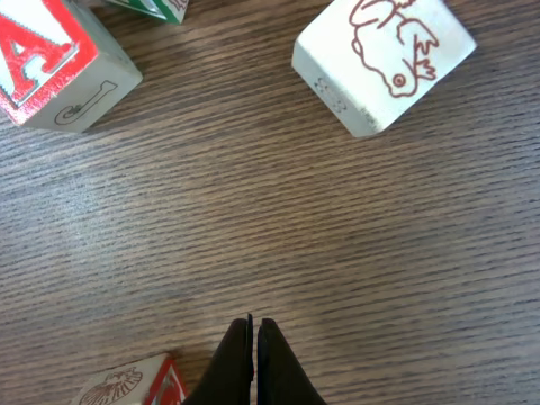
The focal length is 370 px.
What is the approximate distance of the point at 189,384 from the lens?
131mm

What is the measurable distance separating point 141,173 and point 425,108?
0.310 feet

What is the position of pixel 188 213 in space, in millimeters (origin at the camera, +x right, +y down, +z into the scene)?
(-28, 4, 123)

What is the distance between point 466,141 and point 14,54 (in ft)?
0.43

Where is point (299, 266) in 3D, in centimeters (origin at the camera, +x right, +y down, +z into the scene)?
(1.0, 2.2, 12.4)

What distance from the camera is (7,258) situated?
0.13m

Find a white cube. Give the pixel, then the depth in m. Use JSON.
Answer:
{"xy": [384, 56], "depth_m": 0.086}

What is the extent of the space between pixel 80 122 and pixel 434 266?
0.12 metres

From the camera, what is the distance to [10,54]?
0.09 metres

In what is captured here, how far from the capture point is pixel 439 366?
129 mm

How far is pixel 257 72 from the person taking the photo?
0.12 metres

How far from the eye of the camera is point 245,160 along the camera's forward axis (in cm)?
12.0

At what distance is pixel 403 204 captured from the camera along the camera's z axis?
12.1cm

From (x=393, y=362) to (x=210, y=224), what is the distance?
0.08 meters

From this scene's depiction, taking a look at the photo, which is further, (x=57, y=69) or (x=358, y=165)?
(x=358, y=165)

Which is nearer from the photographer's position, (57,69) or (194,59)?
(57,69)

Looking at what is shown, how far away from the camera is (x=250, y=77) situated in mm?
116
